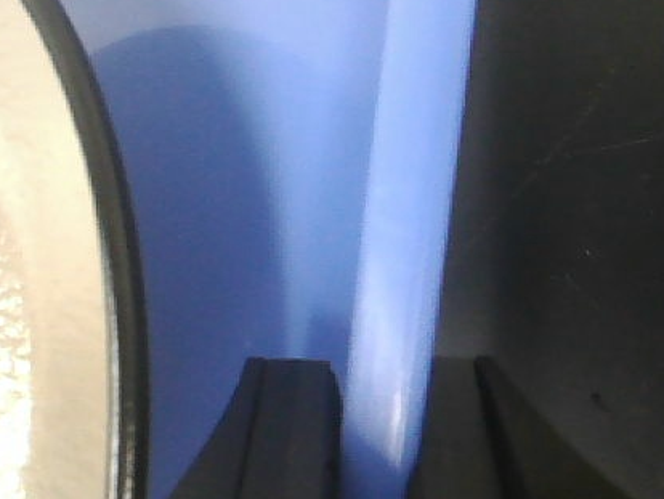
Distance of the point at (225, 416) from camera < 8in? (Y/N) Y
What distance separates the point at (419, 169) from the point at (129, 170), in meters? I'd say 0.105m.
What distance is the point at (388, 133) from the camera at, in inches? Maybe 4.1in.
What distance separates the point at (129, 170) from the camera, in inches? The depth is 7.4in.
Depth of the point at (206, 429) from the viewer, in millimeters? Roughly 169mm from the viewpoint.
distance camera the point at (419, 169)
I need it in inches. It's roughly 4.0in from the lens.
